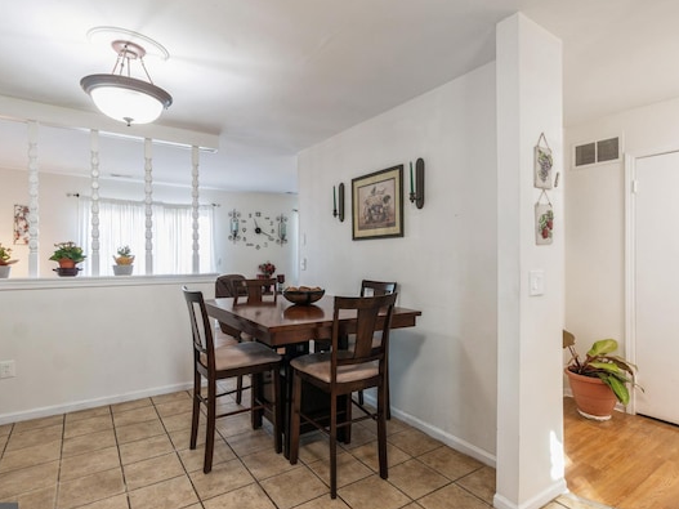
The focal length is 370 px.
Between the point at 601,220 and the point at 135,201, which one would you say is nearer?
the point at 601,220

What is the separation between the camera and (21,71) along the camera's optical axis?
2.34 m

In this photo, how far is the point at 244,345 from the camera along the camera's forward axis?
2431 millimetres

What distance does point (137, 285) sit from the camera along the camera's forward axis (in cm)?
312

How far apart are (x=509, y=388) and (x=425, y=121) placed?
176cm

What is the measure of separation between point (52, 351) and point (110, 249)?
3134 millimetres

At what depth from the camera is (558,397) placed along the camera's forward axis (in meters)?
1.89

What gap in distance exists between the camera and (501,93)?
1760 millimetres

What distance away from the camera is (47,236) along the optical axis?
5140mm

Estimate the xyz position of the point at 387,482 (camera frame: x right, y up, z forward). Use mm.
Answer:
(249, -1191, 1945)

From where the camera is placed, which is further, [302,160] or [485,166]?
[302,160]

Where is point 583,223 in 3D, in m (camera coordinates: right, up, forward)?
(2.00, 0.25, 3.07)

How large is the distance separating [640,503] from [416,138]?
237cm

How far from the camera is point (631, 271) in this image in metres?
2.79

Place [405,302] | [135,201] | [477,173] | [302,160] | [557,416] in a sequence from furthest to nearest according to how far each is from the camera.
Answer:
[135,201] > [302,160] > [405,302] > [477,173] > [557,416]

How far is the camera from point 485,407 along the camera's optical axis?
2156 millimetres

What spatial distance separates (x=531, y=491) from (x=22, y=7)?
323 cm

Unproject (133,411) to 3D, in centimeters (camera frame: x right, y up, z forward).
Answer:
(-156, -119, 283)

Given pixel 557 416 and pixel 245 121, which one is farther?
pixel 245 121

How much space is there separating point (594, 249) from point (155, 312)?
3669 millimetres

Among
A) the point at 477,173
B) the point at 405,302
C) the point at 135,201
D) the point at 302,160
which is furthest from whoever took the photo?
the point at 135,201

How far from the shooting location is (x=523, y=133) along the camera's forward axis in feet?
5.57

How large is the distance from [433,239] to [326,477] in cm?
156
